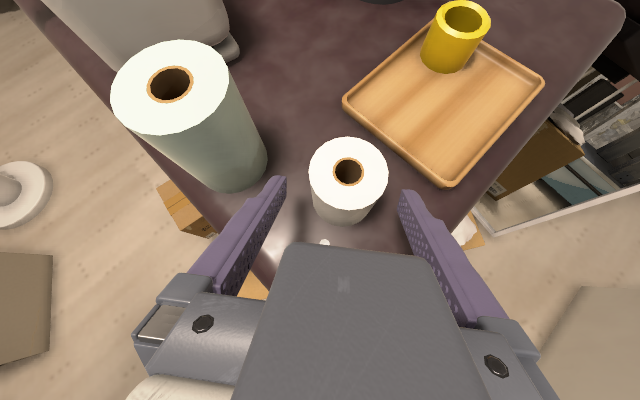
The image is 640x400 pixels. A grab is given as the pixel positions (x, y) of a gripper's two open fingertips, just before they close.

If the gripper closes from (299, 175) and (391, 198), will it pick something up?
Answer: Yes

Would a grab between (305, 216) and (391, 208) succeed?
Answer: Yes

